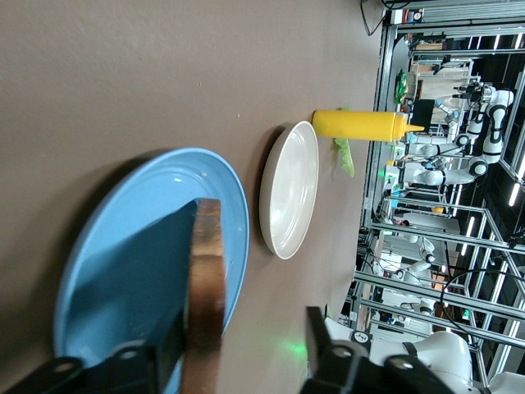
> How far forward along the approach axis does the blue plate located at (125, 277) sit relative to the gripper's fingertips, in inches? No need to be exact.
about 2 in
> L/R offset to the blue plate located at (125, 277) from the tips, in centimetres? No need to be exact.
9 cm to the left
